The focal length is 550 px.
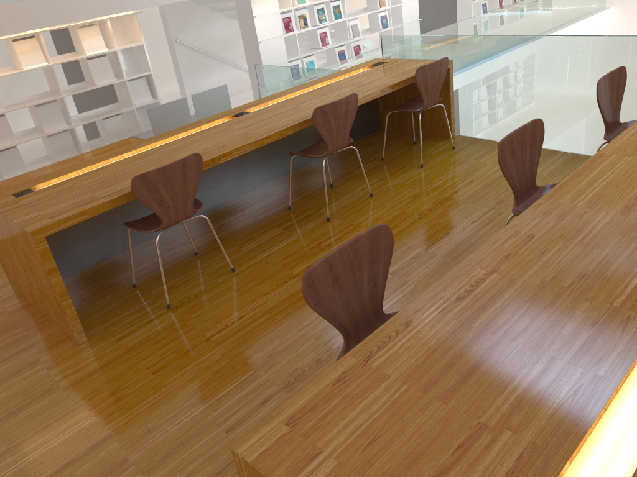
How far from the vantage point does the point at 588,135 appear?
3.64m

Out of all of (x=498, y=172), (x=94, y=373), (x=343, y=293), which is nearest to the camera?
(x=343, y=293)

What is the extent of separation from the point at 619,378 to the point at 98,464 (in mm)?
1663

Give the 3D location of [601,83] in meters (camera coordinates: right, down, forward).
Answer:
(1.43, -0.78, 2.78)

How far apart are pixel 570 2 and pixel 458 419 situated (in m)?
12.6

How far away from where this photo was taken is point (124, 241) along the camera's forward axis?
3405 mm

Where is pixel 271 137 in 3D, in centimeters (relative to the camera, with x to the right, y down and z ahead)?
(-26, -57, 310)

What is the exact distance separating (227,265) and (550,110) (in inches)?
95.7

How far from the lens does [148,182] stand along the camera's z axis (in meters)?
2.51

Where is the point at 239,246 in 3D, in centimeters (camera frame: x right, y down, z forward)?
(-46, 5, 325)

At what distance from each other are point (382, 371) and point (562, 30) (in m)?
11.9

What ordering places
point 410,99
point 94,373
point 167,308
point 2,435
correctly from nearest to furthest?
1. point 2,435
2. point 94,373
3. point 167,308
4. point 410,99

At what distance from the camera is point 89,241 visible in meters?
3.25

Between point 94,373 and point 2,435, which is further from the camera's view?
point 94,373

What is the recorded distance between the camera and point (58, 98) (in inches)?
229

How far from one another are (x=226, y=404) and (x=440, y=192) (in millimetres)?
2048

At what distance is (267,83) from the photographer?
20.3ft

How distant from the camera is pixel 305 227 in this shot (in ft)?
11.0

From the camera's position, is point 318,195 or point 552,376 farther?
point 318,195

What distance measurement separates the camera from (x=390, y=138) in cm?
462

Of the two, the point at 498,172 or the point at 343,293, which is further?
the point at 498,172

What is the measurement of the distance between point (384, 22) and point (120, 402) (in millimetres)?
8344

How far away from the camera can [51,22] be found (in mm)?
4549
